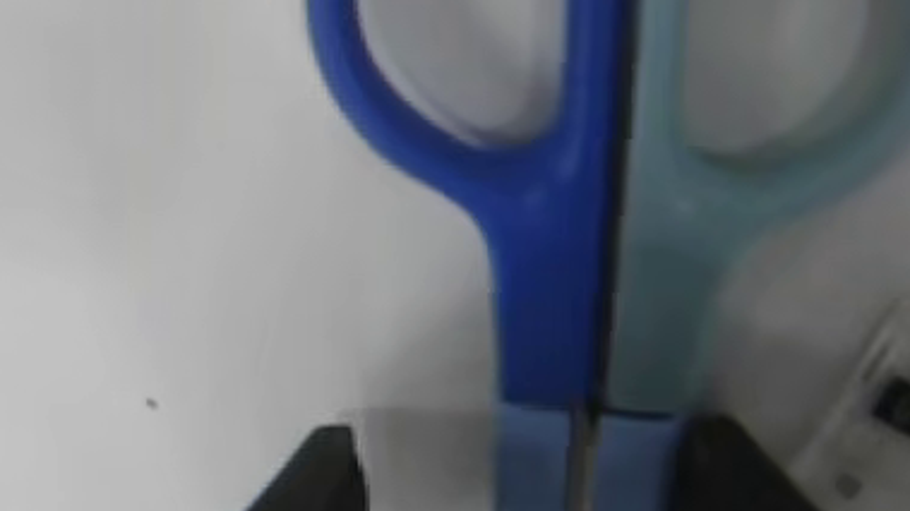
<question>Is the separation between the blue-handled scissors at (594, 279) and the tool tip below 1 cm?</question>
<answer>No</answer>
